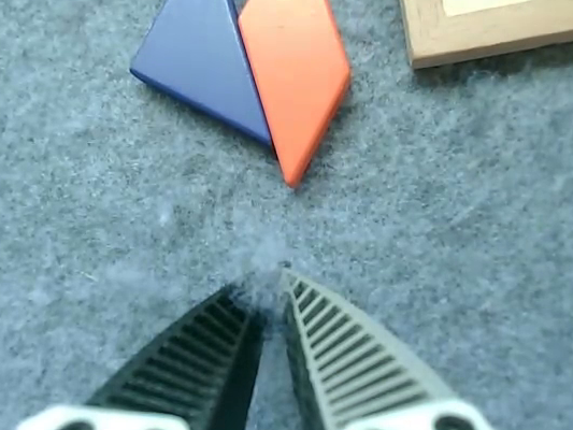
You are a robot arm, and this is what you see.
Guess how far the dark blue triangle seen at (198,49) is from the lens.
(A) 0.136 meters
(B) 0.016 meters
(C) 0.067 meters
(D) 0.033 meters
(A)
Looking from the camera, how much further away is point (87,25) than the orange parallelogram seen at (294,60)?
0.022 meters
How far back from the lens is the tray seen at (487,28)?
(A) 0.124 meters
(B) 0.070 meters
(A)
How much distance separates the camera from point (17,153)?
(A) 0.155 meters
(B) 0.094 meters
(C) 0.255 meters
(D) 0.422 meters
(A)
